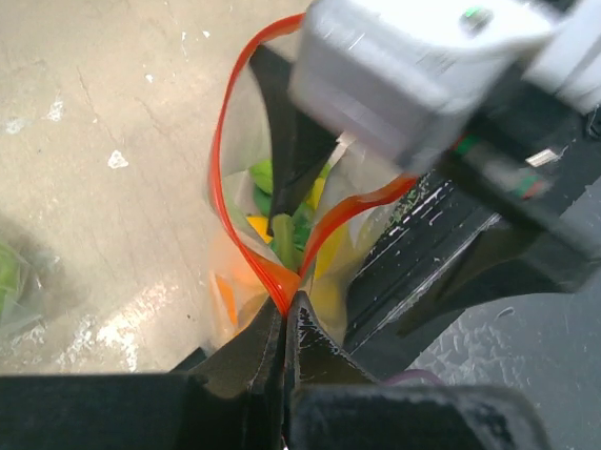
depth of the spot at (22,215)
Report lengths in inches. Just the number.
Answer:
14.2
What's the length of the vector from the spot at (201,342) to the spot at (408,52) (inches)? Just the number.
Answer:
13.6
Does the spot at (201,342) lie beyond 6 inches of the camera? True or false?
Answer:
True
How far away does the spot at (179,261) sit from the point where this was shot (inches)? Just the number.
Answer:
14.8
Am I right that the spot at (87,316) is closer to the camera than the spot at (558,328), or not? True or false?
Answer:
True
